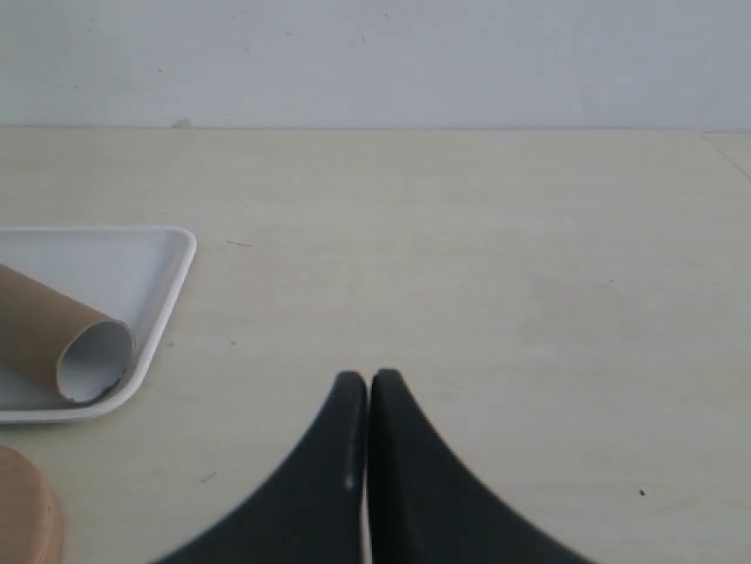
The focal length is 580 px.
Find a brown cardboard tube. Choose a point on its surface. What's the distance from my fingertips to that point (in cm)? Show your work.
Where the fingertips would meet: pixel (371, 410), depth ~ 12.0 cm
Brown cardboard tube: pixel (61, 343), depth ~ 31.7 cm
Forward = object depth - fingertip depth = 31.7 - 12.0 = 19.7 cm
Right of the fingertips ~ -16.9 cm
Down from the fingertips ~ 1.5 cm
Straight-line distance = sqrt(forward**2 + right**2 + down**2) = sqrt(19.7**2 + (-16.9)**2 + 1.5**2) = 26.0 cm
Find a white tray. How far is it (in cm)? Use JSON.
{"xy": [126, 270], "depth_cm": 44.2}
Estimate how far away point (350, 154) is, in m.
0.615
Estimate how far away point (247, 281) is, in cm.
43.4
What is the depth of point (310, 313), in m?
0.403
